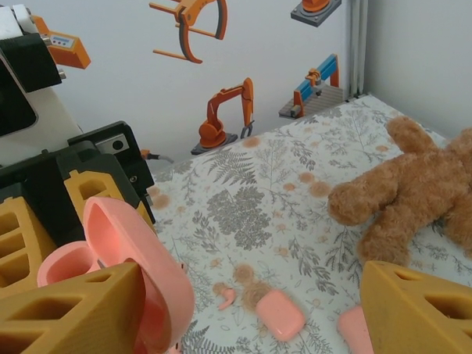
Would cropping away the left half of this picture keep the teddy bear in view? Yes
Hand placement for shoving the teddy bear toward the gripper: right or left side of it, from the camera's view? Right
